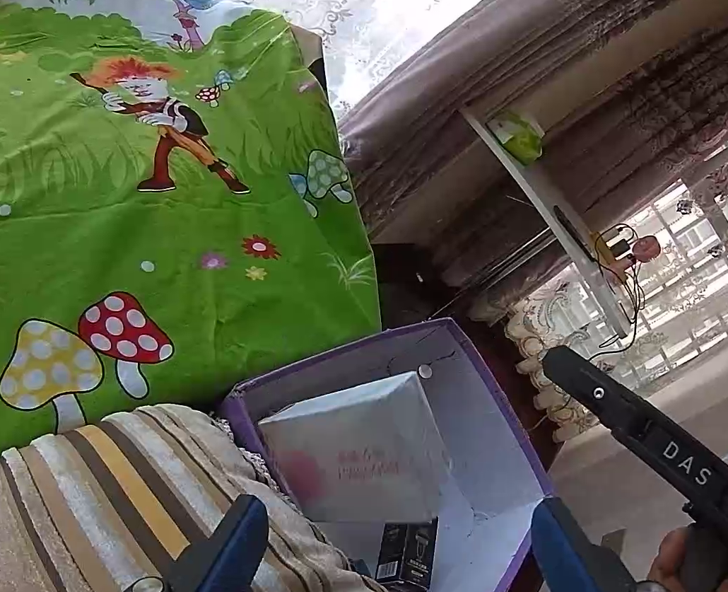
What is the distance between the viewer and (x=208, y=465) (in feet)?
0.563

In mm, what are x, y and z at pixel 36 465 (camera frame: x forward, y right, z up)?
(127, -132, -57)

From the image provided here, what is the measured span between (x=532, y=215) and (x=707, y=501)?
1588 millimetres

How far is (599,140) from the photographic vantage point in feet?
4.461

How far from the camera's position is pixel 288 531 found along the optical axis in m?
0.159

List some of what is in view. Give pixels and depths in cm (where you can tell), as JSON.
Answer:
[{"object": "purple-rimmed box", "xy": [512, 434], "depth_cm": 46.1}, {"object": "pink blotch", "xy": [306, 477]}, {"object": "striped cushion", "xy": [52, 533], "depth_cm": 10.2}, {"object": "small black carton", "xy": [409, 551], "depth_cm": 36.1}]

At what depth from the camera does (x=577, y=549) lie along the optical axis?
0.244ft

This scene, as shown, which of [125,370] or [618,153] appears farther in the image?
[618,153]

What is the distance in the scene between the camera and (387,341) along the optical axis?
16.46 inches

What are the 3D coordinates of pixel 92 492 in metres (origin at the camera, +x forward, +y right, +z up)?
(0.125, -0.101, -0.065)

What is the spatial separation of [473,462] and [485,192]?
4.516 feet

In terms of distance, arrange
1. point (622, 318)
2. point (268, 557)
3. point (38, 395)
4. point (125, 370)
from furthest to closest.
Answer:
point (622, 318) > point (125, 370) > point (38, 395) > point (268, 557)

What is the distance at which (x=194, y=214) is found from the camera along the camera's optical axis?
0.341 metres

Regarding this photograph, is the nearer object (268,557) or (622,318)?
(268,557)

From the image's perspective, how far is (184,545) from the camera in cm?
12.2

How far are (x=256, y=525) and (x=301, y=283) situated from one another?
285 millimetres

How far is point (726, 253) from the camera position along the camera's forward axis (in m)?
1.211

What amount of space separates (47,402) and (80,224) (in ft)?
0.443
